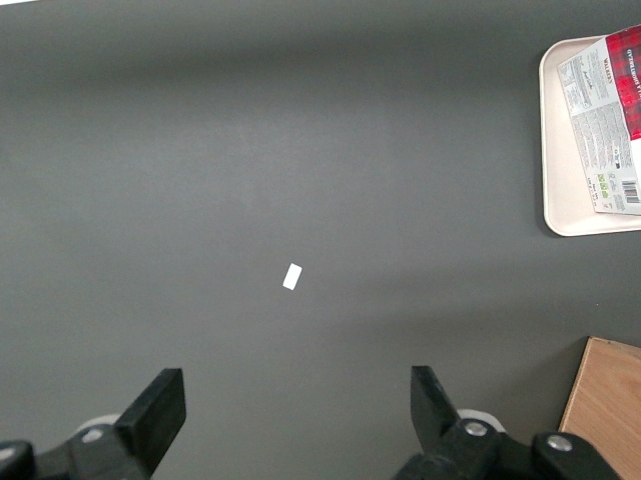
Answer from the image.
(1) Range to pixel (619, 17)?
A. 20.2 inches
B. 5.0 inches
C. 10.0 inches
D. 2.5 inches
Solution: A. 20.2 inches
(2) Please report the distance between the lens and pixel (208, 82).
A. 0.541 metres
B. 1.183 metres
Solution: A. 0.541 metres
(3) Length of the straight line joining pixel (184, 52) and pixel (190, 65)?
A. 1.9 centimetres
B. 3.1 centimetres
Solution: A. 1.9 centimetres
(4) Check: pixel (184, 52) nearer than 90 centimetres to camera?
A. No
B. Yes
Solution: B. Yes
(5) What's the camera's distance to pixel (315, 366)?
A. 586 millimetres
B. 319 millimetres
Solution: A. 586 millimetres
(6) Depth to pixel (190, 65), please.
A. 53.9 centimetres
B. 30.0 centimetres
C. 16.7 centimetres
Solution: A. 53.9 centimetres
